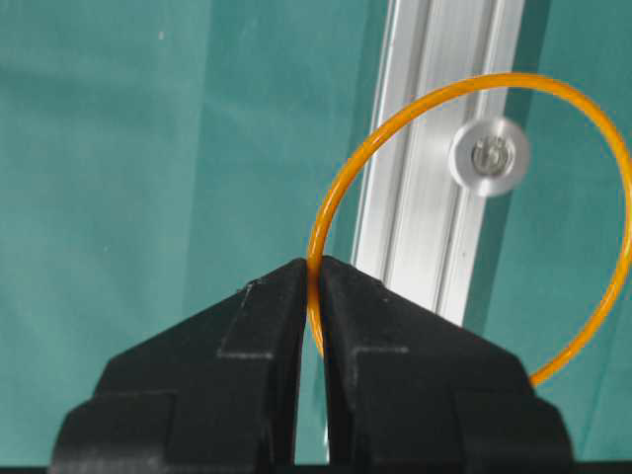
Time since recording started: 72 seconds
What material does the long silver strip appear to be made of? Metal, likely aluminum
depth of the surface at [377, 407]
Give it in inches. 2.9
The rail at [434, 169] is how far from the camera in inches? 11.9
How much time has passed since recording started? 72 seconds
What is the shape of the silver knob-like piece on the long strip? Round
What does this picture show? A dark two-fingered gripper is at a thin orange loop, above a teal surface with a silver rail running across it.
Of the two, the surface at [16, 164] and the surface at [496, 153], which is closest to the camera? surface at [496, 153]
